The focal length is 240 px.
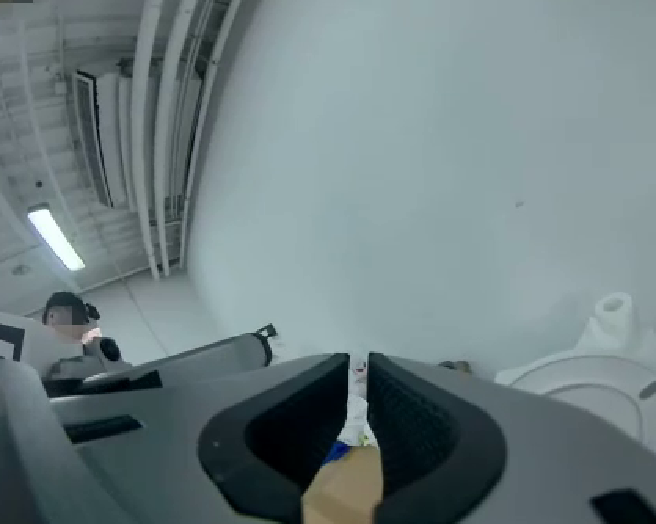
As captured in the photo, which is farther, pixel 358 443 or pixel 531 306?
pixel 358 443

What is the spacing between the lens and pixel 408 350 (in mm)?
888

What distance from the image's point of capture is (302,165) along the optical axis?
0.94 metres

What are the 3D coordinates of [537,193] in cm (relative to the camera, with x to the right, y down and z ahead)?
(48.8, -15.3, 41.5)

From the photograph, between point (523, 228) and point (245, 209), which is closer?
point (523, 228)

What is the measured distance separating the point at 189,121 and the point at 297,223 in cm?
122.6

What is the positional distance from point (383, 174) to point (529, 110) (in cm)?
44.3

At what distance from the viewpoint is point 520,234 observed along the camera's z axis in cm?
47.6

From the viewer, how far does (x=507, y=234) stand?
0.50m

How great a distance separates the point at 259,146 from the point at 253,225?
47.6 cm

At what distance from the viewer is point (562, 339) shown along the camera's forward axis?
46.3 centimetres

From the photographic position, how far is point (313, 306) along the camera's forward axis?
1246 mm

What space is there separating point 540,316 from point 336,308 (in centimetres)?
81.7

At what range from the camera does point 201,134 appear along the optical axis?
1576 mm

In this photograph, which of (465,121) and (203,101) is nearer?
(465,121)

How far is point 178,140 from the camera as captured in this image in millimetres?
1522

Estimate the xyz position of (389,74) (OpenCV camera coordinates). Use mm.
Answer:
(167, -543, 550)
